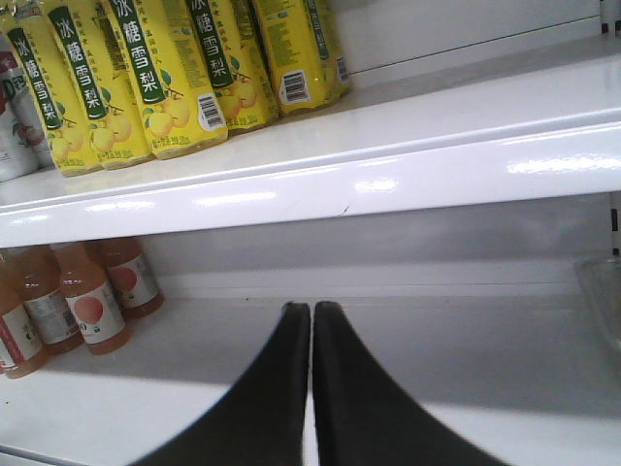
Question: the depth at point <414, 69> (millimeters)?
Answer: 553 mm

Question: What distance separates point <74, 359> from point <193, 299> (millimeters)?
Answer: 207 mm

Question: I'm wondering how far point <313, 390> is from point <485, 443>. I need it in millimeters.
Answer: 383 mm

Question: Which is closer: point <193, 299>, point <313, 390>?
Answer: point <313, 390>

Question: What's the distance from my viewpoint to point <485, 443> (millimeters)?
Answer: 427 mm

